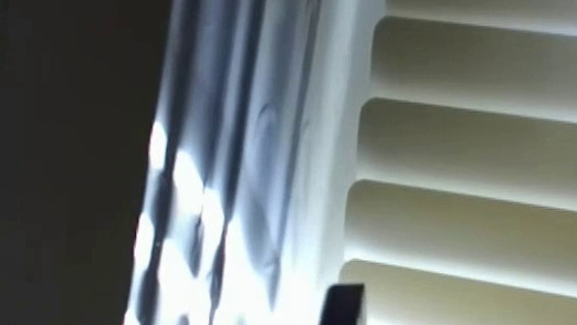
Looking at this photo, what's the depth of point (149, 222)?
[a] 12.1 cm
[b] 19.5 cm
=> [b]
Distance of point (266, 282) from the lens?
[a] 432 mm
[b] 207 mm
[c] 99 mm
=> [b]
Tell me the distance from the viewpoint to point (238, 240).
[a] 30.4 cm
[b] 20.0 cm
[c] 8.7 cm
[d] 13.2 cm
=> [b]
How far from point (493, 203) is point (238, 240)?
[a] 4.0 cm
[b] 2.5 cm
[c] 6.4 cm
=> [c]
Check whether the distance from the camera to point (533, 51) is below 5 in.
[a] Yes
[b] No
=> [b]
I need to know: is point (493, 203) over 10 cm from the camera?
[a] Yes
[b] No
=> [a]
